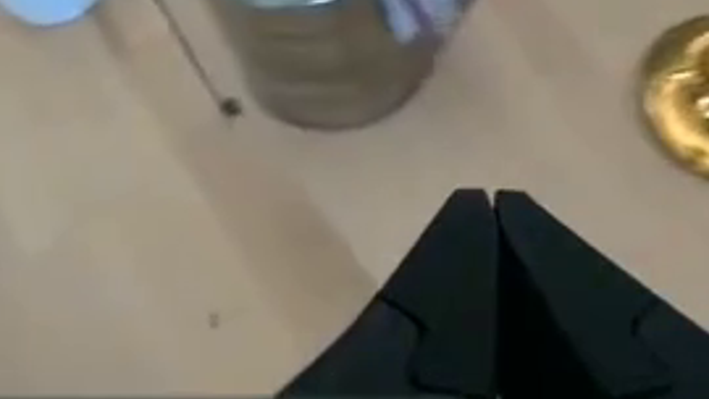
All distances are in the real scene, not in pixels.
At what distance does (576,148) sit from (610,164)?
0.013 metres

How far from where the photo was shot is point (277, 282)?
456mm

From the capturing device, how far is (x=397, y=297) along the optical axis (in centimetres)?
7.6

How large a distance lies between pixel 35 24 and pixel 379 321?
516mm

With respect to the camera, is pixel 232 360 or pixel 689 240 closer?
pixel 689 240

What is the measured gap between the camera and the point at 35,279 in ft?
1.561

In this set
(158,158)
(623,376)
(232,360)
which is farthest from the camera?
(158,158)

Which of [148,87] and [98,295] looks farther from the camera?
[148,87]

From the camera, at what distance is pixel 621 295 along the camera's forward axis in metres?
0.076

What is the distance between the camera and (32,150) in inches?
19.79

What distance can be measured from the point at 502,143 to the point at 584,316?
0.240 meters

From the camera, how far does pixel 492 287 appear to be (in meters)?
0.078

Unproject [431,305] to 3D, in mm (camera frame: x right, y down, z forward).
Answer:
(7, 9, 74)

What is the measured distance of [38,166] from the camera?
499mm

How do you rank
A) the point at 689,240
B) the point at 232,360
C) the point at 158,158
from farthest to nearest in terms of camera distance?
1. the point at 158,158
2. the point at 232,360
3. the point at 689,240

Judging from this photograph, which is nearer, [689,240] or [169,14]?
[689,240]

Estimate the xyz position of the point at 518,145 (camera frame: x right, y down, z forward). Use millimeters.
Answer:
(60, -20, 306)

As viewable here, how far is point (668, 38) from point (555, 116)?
0.053 m

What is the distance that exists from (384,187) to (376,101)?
0.031 metres

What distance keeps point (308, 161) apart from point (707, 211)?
0.142m

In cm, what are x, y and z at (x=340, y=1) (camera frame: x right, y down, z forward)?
(-0.4, -5.7, 24.2)

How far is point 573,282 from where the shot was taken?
7.8 centimetres

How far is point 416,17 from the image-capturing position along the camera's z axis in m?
0.257
